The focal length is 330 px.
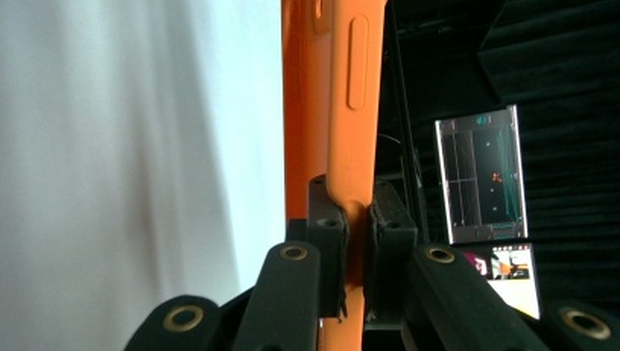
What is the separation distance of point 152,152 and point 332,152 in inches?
4.26

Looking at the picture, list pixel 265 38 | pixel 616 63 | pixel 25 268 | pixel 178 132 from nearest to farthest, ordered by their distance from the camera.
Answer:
pixel 25 268
pixel 178 132
pixel 265 38
pixel 616 63

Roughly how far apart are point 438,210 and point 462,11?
76.3 cm

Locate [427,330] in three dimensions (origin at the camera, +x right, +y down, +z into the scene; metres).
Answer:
(0.024, 0.032, 0.067)

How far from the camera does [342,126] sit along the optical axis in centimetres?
7.7

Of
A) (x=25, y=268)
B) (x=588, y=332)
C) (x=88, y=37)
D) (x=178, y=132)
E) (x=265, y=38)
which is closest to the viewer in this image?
(x=588, y=332)

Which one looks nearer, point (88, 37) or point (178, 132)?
point (88, 37)

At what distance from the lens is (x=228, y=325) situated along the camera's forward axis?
0.060m

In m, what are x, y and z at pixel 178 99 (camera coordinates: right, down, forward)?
(-0.069, -0.040, 0.174)

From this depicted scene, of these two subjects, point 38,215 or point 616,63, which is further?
point 616,63

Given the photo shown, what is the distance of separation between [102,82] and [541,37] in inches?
64.08

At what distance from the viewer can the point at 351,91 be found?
74 mm

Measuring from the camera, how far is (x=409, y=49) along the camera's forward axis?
1.424 metres

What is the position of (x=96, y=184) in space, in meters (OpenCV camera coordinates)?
(-0.081, 0.003, 0.126)

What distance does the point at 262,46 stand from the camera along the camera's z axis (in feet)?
0.920

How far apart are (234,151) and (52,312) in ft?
0.435

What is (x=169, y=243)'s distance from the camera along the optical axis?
0.513 ft

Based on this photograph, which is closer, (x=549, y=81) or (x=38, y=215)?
(x=38, y=215)

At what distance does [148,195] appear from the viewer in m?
0.148

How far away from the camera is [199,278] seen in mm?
173

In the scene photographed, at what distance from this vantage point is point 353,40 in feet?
0.231

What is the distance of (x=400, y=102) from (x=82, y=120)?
982 mm

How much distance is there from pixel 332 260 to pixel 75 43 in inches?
4.94
